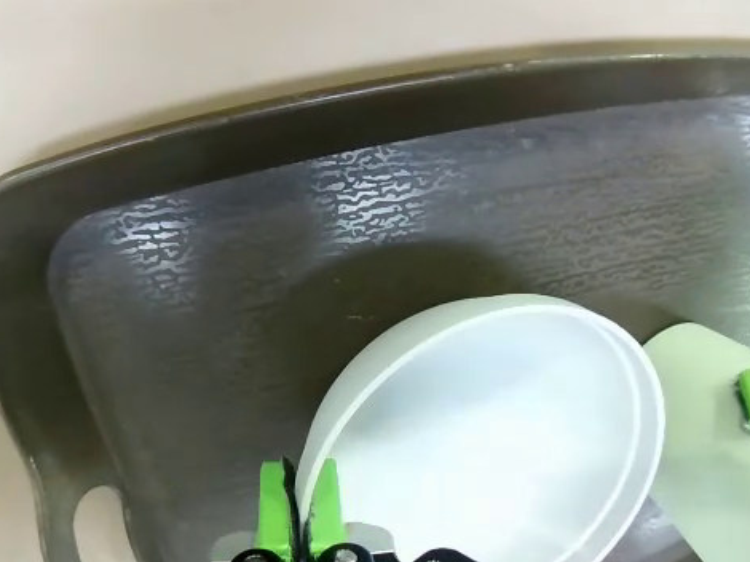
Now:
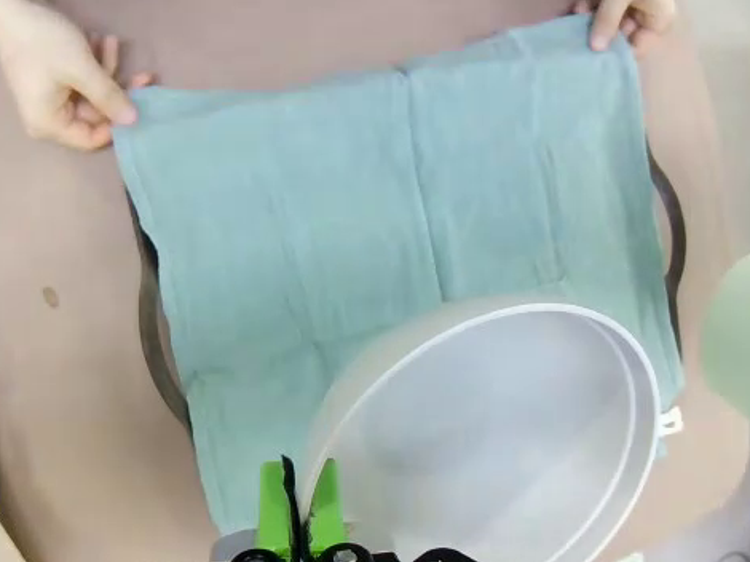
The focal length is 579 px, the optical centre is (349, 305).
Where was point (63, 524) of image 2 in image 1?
out of view
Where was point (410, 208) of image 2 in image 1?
hidden
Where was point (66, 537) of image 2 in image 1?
out of view
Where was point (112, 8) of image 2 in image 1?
out of view
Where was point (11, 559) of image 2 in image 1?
out of view
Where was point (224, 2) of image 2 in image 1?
out of view
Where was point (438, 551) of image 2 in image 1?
on the gripper
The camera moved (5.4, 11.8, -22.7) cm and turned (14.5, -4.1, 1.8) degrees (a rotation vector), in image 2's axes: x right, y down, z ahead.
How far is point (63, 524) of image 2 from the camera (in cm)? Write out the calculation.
In image 1: out of view, so can't triangulate
Depth by eye ≈ 40.1 cm
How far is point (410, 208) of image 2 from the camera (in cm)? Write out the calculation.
In image 1: hidden, so can't triangulate
Depth by eye ≈ 40.8 cm
